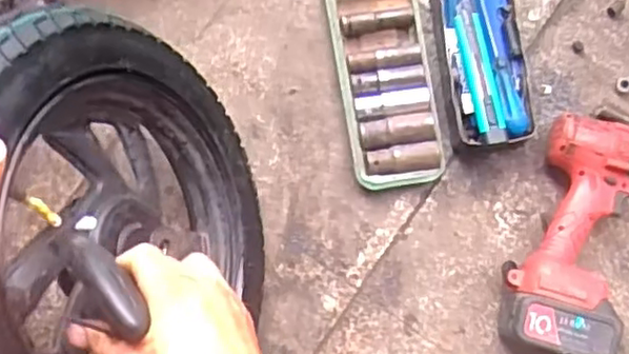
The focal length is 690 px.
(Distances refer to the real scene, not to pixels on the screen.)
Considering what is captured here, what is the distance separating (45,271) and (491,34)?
19.14 inches

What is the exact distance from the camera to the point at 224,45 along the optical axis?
783mm

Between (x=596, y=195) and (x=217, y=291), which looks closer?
(x=217, y=291)

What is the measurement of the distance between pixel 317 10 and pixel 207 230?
279 mm

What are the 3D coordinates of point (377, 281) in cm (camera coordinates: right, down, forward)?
(6.7, 11.2, 73.1)

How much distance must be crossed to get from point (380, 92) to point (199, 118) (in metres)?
0.205

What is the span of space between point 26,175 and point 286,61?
0.968 feet

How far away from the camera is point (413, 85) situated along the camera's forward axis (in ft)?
2.438

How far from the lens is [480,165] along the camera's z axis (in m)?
0.751

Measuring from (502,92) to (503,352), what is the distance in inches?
10.74

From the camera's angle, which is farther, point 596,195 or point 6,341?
point 596,195

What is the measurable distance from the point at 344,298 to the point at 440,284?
104 mm

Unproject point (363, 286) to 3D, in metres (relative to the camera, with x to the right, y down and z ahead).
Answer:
(0.053, 0.116, 0.731)

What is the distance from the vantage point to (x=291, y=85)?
77.2 cm

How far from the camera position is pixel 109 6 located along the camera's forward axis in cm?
78.7

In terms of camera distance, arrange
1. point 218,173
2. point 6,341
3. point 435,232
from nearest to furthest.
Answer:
point 6,341, point 218,173, point 435,232

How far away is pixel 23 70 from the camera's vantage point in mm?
468

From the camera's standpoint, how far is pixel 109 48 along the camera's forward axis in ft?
1.790

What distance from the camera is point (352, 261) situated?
73.6 cm

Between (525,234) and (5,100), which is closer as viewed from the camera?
(5,100)

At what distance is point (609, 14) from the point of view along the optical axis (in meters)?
0.778

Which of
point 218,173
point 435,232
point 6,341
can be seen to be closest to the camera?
point 6,341

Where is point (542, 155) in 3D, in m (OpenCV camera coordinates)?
(0.252, -0.024, 0.749)
